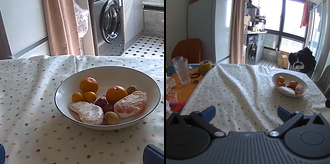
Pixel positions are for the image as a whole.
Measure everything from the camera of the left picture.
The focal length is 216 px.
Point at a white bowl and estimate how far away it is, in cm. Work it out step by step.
Location: (152, 83)
Edges: (54, 98), (160, 98)
Apparent size = 160 - 54 = 106 px
Actual size ≈ 20.6 cm
Depth = focal length · actual size / apparent size = 216 · 20.6 / 106 = 42.0 cm
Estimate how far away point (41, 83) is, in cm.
54.7
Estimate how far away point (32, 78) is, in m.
0.59
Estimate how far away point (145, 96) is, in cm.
40.2
